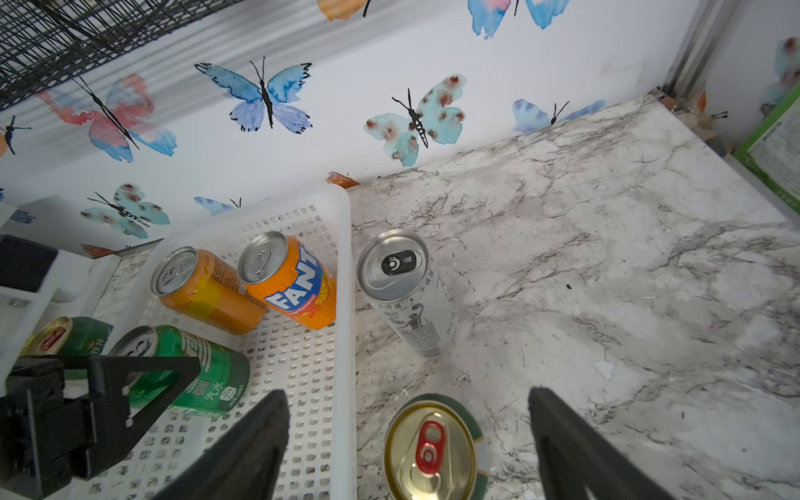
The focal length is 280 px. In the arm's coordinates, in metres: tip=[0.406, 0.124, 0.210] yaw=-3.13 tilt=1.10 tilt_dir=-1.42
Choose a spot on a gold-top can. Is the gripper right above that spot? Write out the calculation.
Gold-top can: pixel (434, 448)
Going straight down, the gripper lands at: (442, 432)
Error right in the image ≈ -0.005 m
Error up in the image ≈ -0.008 m
Image right, in the arm's axes = (cos(yaw), sin(yaw)) = (cos(-3.13), sin(-3.13)) = (-1.000, -0.012)
Image up, in the arm's axes = (-sin(yaw), cos(yaw)) = (0.012, -1.000)
Move = error right × image right + error up × image up = -0.005 × (-1.000, -0.012) + (-0.008) × (0.012, -1.000) = (0.005, 0.008) m
New position = tip + move = (0.406, 0.124) + (0.005, 0.008) = (0.411, 0.132) m
Length of the move = √(0.005² + 0.008²) = 0.009 m
Lined up (within 0.02 m)? 0.009 < 0.02, so yes
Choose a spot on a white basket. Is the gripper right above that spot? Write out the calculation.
White basket: pixel (301, 360)
Going straight down, the gripper lands at: (442, 432)
Error right in the image ≈ -0.176 m
Error up in the image ≈ 0.076 m
Image right, in the arm's axes = (cos(yaw), sin(yaw)) = (cos(-3.13), sin(-3.13)) = (-1.000, -0.012)
Image up, in the arm's axes = (-sin(yaw), cos(yaw)) = (0.012, -1.000)
Move = error right × image right + error up × image up = -0.176 × (-1.000, -0.012) + 0.076 × (0.012, -1.000) = (0.177, -0.074) m
New position = tip + move = (0.406, 0.124) + (0.177, -0.074) = (0.583, 0.050) m
Length of the move = √(0.177² + (-0.074)²) = 0.192 m
Lined up (within 0.02 m)? 0.192 ≥ 0.02, so no
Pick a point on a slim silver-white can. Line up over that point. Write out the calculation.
Slim silver-white can: pixel (398, 278)
Going straight down, the gripper lands at: (442, 432)
Error right in the image ≈ -0.019 m
Error up in the image ≈ 0.080 m
Image right, in the arm's axes = (cos(yaw), sin(yaw)) = (cos(-3.13), sin(-3.13)) = (-1.000, -0.012)
Image up, in the arm's axes = (-sin(yaw), cos(yaw)) = (0.012, -1.000)
Move = error right × image right + error up × image up = -0.019 × (-1.000, -0.012) + 0.080 × (0.012, -1.000) = (0.020, -0.080) m
New position = tip + move = (0.406, 0.124) + (0.020, -0.080) = (0.426, 0.044) m
Length of the move = √(0.020² + (-0.080)²) = 0.082 m
Already lined up (within 0.02 m)? 0.082 ≥ 0.02, so no
